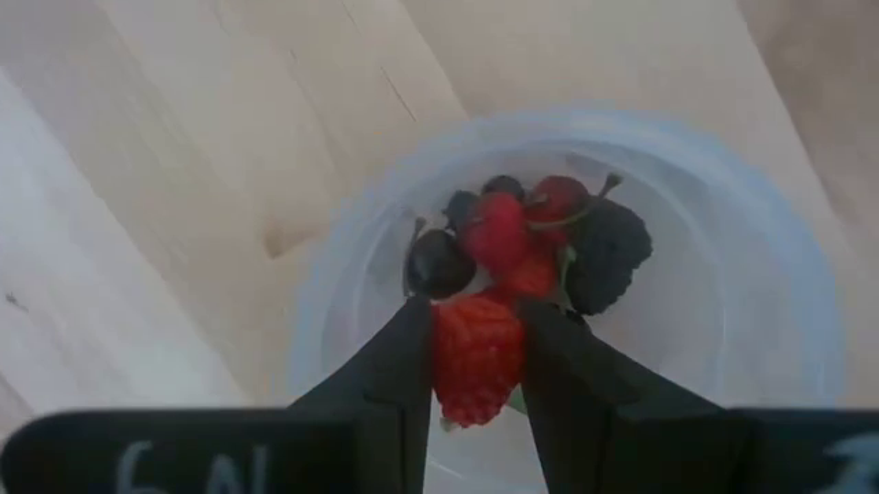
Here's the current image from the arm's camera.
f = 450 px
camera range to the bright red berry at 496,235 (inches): 6
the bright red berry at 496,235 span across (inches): 1
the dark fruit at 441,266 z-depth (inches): 6
